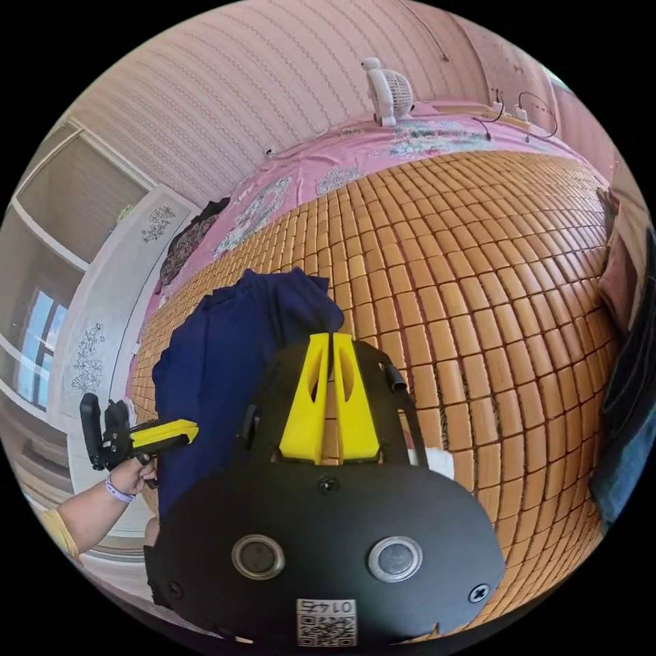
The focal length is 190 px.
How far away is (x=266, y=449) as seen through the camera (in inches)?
2.23

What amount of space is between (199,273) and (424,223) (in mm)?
592

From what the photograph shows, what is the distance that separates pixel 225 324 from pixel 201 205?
1.512 metres

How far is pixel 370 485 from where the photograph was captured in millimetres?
43

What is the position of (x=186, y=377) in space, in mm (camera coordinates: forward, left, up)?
(281, 257, -77)

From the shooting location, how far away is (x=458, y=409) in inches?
4.58

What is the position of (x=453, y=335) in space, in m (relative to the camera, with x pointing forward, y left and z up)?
(0.138, -0.102, -0.001)

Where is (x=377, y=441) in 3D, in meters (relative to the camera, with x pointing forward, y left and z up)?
(0.059, -0.017, -0.037)

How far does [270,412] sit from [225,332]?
253mm

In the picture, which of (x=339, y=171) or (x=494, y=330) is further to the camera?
(x=339, y=171)

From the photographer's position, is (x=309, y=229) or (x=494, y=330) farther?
(x=309, y=229)

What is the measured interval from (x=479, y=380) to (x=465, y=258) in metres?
0.119

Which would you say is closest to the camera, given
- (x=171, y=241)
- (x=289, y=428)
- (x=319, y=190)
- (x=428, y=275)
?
(x=289, y=428)

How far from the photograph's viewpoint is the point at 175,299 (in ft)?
1.781

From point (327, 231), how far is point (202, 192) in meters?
1.487

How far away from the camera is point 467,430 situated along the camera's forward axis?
0.107 meters

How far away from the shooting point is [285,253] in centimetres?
28.6

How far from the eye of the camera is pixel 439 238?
0.174 meters

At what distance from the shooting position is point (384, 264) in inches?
7.60

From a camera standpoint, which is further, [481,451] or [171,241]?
[171,241]

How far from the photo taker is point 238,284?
301mm

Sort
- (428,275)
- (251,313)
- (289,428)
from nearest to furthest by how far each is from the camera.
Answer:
(289,428), (428,275), (251,313)

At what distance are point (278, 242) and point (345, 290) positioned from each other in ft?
0.627
